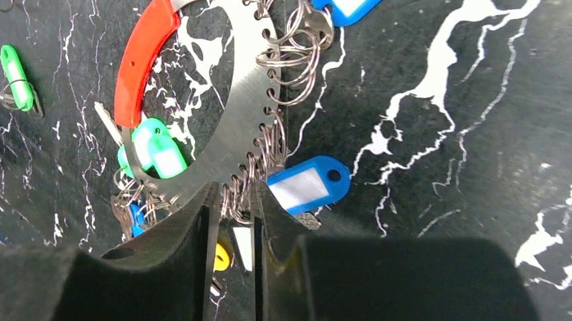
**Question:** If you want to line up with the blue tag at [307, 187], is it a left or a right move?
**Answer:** Looks like right.

